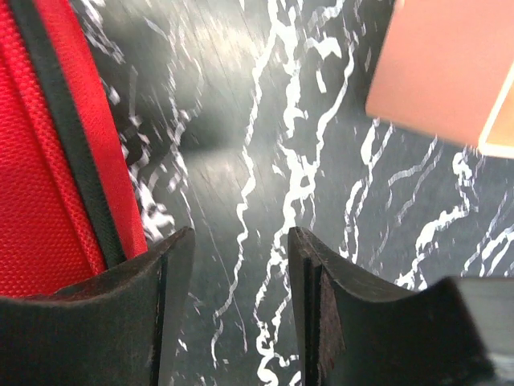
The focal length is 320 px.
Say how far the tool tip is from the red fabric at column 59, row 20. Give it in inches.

Around 4.8 inches to the red fabric at column 59, row 20.

